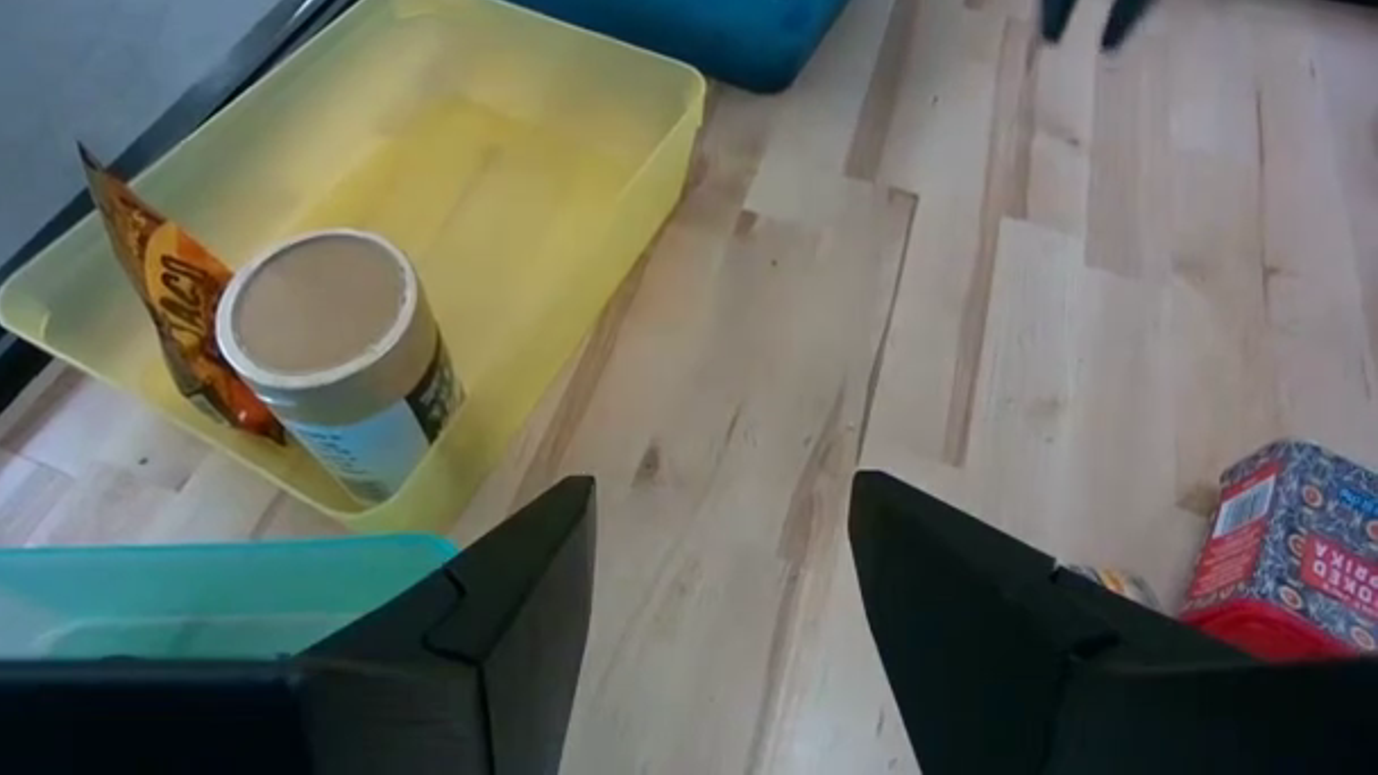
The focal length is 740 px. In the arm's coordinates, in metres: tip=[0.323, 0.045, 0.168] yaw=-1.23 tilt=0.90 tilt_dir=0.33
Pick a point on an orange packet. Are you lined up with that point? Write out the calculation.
Orange packet: pixel (171, 288)
Spot straight below the gripper: (682, 693)
Gap right in the image ~ -0.179 m
Gap up in the image ~ 0.118 m
Image right, in the arm's axes = (cos(yaw), sin(yaw)) = (cos(-1.23), sin(-1.23)) = (0.334, -0.942)
Image up, in the arm's axes = (-sin(yaw), cos(yaw)) = (0.942, 0.334)
Move = gap right * image right + gap up * image up = -0.179 * (0.334, -0.942) + 0.118 * (0.942, 0.334) = (0.051, 0.208) m
New position = tip + move = (0.323, 0.045) + (0.051, 0.208) = (0.374, 0.253) m
Distance to move = sqrt(0.051**2 + 0.208**2) = 0.214 m
Lined up (within 0.02 m)? 0.214 >= 0.02, so no
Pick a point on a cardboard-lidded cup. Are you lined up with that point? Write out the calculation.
Cardboard-lidded cup: pixel (332, 361)
Spot straight below the gripper: (682, 693)
Gap right in the image ~ -0.102 m
Gap up in the image ~ 0.071 m
Image right, in the arm's axes = (cos(yaw), sin(yaw)) = (cos(-1.23), sin(-1.23)) = (0.334, -0.942)
Image up, in the arm's axes = (-sin(yaw), cos(yaw)) = (0.942, 0.334)
Move = gap right * image right + gap up * image up = -0.102 * (0.334, -0.942) + 0.071 * (0.942, 0.334) = (0.033, 0.120) m
New position = tip + move = (0.323, 0.045) + (0.033, 0.120) = (0.356, 0.165) m
Distance to move = sqrt(0.033**2 + 0.120**2) = 0.124 m
Lined up (within 0.02 m)? 0.124 >= 0.02, so no
